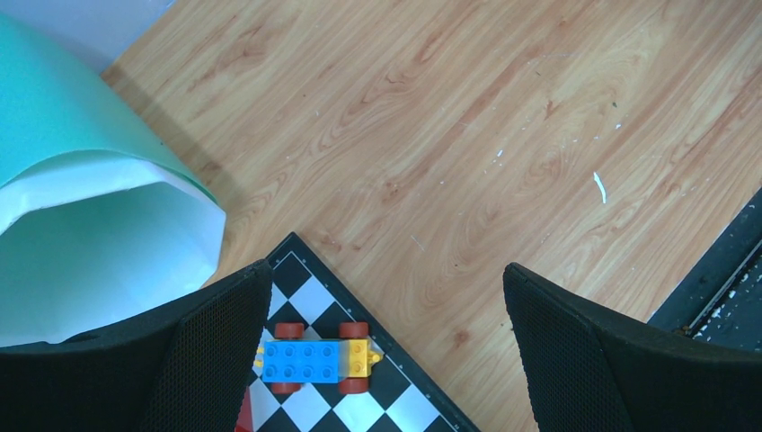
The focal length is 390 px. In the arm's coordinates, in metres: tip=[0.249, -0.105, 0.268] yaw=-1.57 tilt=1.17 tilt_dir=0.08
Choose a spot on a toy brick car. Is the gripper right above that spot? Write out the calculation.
Toy brick car: pixel (300, 362)
Spot straight below the gripper: (432, 309)
Error right in the picture ≈ -0.100 m
Error up in the picture ≈ -0.048 m
Picture right, in the arm's axes = (cos(yaw), sin(yaw)) = (cos(-1.57), sin(-1.57)) = (0.001, -1.000)
Picture up, in the arm's axes = (-sin(yaw), cos(yaw)) = (1.000, 0.001)
Move = error right × picture right + error up × picture up = -0.100 × (0.001, -1.000) + (-0.048) × (1.000, 0.001) = (-0.048, 0.100) m
Target = tip + move = (0.249, -0.105) + (-0.048, 0.100) = (0.201, -0.005) m
Distance to move = √((-0.048)² + 0.100²) = 0.111 m
Lined up (within 0.02 m)? 0.111 ≥ 0.02, so no
